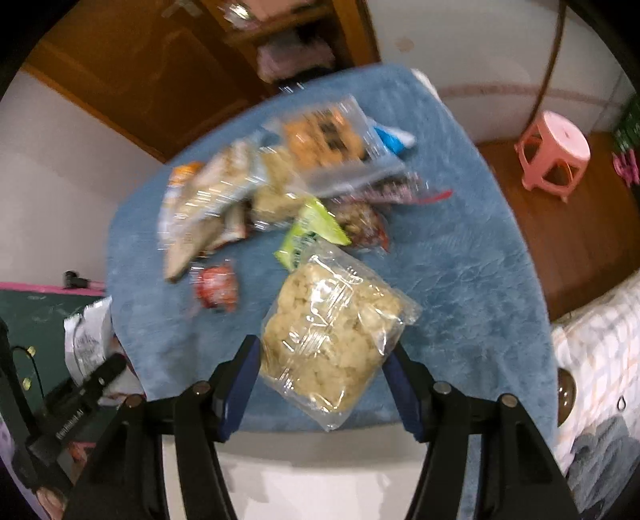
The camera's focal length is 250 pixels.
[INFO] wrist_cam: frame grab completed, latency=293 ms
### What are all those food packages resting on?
A blue-covered table

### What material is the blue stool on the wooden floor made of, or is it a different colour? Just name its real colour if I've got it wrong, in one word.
Pink

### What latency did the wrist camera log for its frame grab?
The logged latency was 293 ms.

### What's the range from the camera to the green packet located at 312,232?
0.206 metres

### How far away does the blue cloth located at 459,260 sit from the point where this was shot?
0.193 metres

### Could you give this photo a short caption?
Packaged snacks on a blue table

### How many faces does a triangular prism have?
Five faces

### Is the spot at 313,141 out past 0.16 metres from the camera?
Yes

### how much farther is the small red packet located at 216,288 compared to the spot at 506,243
0.068 metres

